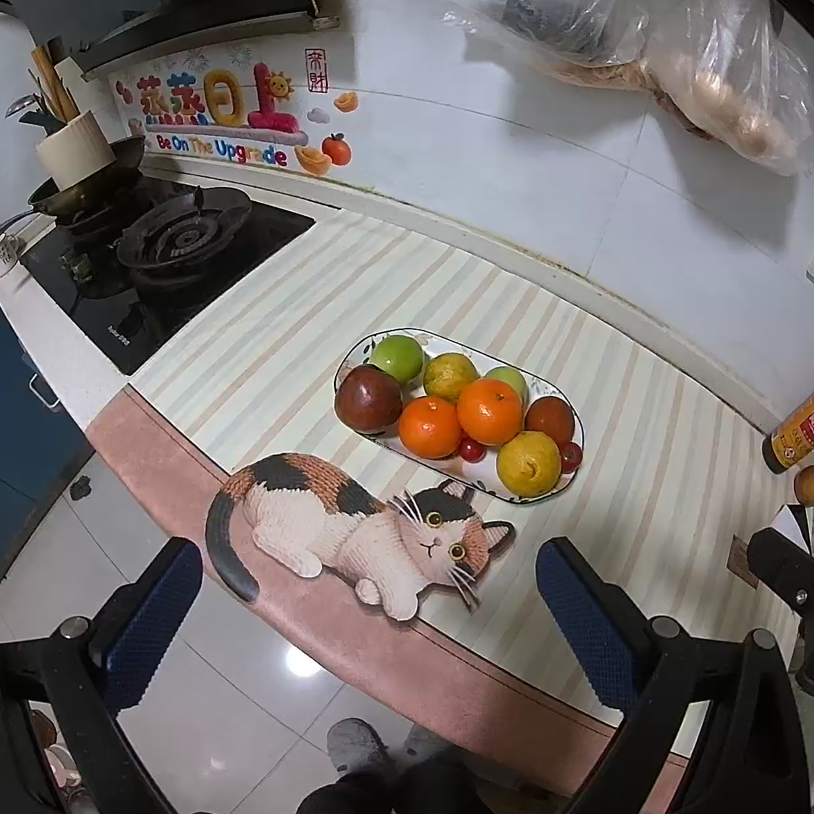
**Suppose the yellow fruit at (529, 462) and the brown fruit at (369, 396) swapped positions. From the camera's view, which side of the brown fruit at (369, 396) would the yellow fruit at (529, 462) sit on, left or right?**
left

**If I crop a thin strip at a time from the left side, which of the brown fruit at (369, 396) or the yellow fruit at (529, 462) stays in the picture longer?**
the yellow fruit

